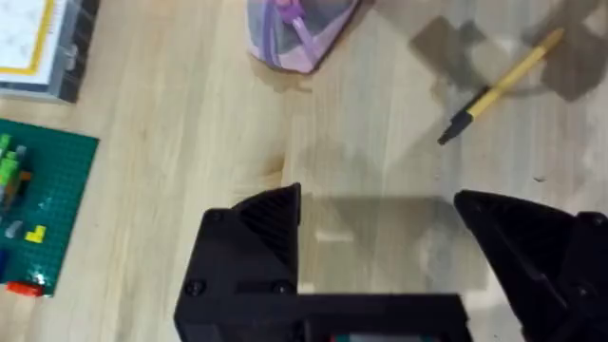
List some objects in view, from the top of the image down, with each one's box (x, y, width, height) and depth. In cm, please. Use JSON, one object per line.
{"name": "purple pouch", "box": [247, 0, 112, 73], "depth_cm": 29.6}
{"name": "yellow pen", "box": [438, 28, 127, 117], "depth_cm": 30.4}
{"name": "green lego baseplate", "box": [0, 120, 99, 176], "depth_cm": 35.1}
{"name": "yellow lego brick", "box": [25, 225, 21, 18], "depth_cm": 33.9}

